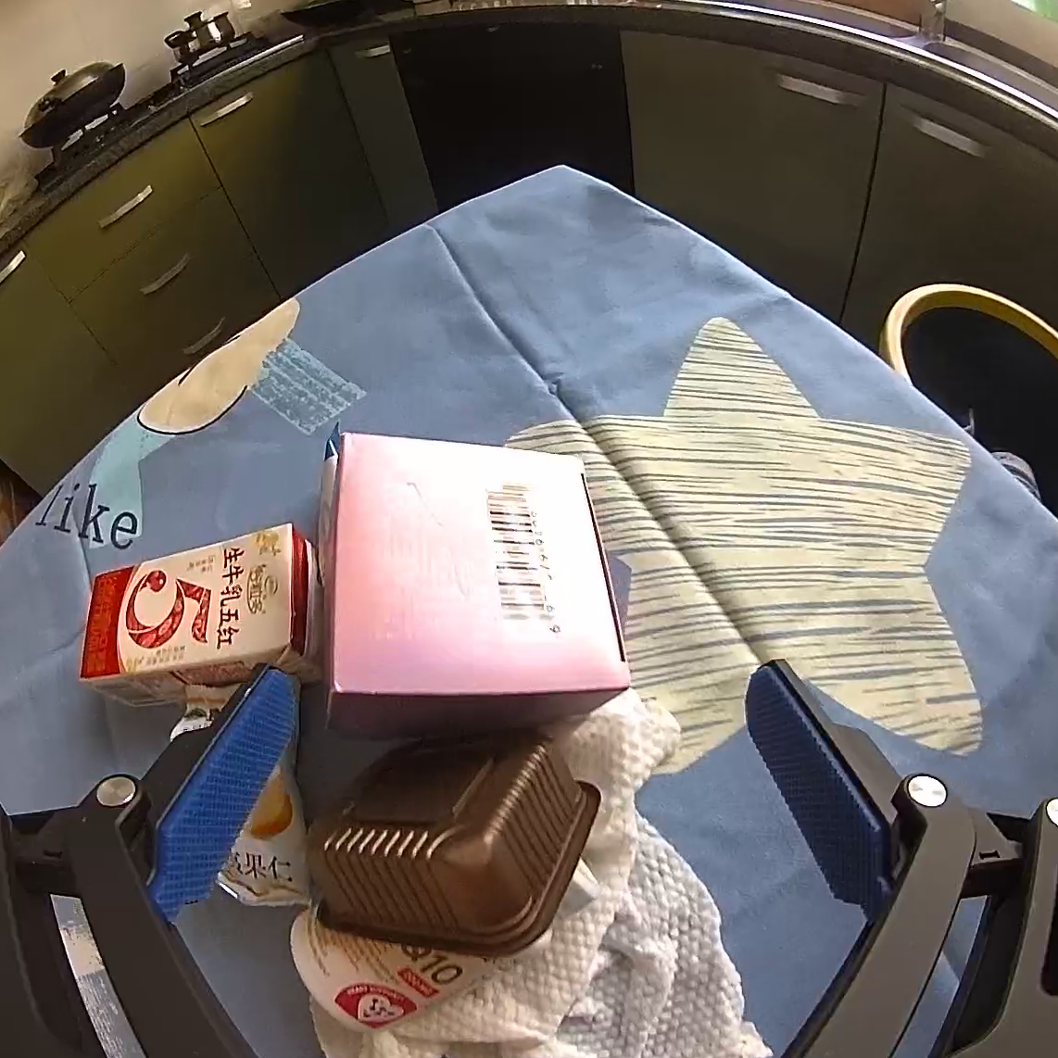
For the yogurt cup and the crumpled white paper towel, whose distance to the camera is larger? crumpled white paper towel
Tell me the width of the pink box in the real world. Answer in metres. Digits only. 0.079
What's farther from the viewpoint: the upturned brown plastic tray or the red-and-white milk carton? red-and-white milk carton
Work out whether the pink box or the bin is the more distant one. bin
